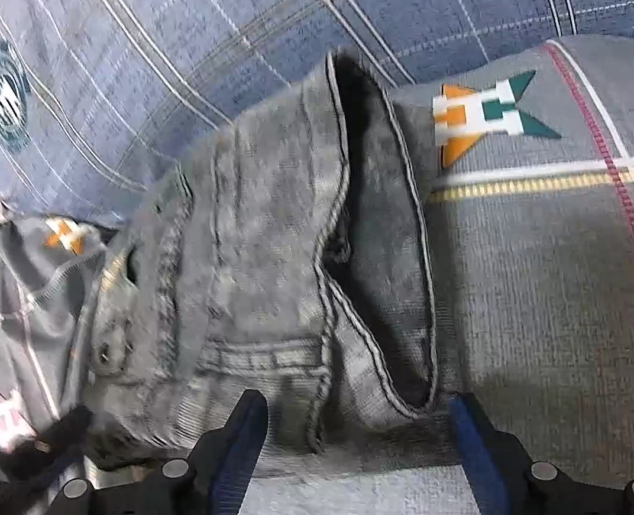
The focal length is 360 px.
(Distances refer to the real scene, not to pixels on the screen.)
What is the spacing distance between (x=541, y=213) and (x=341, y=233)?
0.316ft

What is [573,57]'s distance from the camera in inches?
7.24

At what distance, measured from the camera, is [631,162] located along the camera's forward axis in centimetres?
12.9

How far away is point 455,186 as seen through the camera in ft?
0.598

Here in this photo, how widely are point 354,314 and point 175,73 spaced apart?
293 mm

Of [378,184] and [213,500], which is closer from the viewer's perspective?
[213,500]

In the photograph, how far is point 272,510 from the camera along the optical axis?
15.3 cm

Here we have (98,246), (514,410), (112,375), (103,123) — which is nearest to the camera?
(514,410)

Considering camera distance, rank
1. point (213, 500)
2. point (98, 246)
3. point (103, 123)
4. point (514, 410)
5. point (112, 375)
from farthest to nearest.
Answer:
1. point (98, 246)
2. point (103, 123)
3. point (112, 375)
4. point (514, 410)
5. point (213, 500)

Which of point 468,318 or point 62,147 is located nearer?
point 468,318

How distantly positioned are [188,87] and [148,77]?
0.046 metres

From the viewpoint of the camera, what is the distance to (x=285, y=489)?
0.509 feet

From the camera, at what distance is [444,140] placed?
0.206 m

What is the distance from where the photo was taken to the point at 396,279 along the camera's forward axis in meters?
0.134

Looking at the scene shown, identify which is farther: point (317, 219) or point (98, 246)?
point (98, 246)

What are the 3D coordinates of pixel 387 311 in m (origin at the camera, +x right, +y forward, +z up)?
(0.026, 0.130, -0.020)

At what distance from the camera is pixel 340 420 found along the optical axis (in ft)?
0.375

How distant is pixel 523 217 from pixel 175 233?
18.8 centimetres

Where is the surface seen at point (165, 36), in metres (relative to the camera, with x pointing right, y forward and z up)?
(-0.140, 0.263, 0.202)

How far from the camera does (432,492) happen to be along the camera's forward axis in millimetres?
119

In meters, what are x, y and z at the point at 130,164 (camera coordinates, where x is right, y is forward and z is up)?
(-0.218, 0.377, 0.114)

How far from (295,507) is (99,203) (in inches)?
17.78

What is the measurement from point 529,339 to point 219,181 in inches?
6.45
